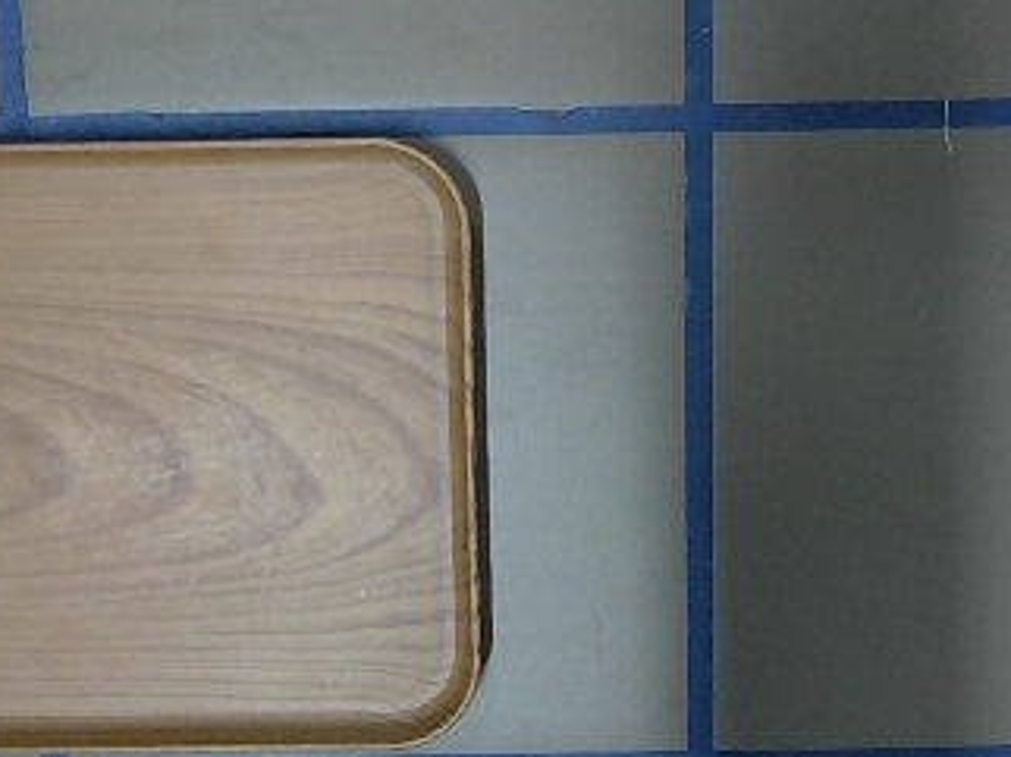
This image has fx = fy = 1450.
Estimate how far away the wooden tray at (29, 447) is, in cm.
53.9
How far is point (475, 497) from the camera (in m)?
0.53
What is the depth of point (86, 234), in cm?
51.8
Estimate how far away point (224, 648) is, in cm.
53.7
